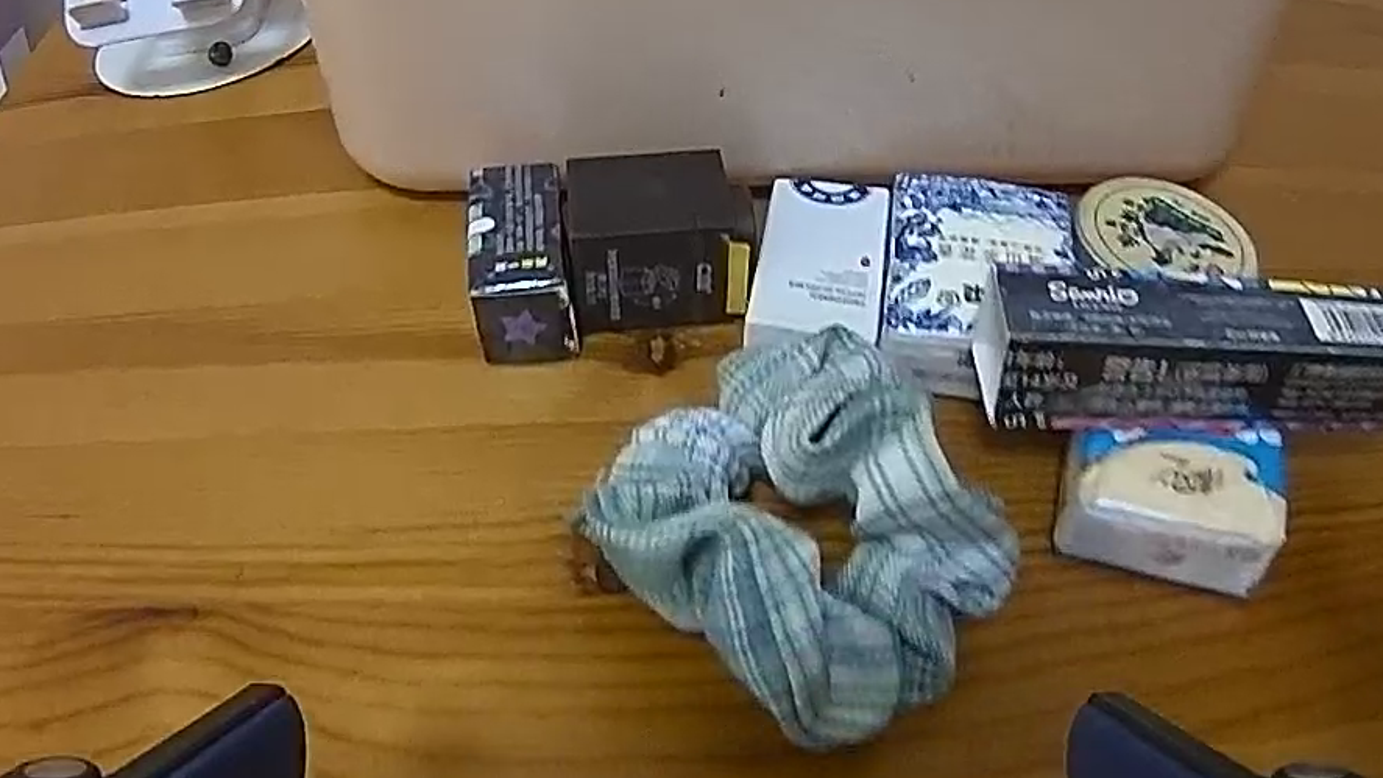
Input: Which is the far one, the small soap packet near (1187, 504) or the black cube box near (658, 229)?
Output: The black cube box
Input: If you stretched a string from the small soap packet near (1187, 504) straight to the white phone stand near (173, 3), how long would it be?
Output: Around 13 inches
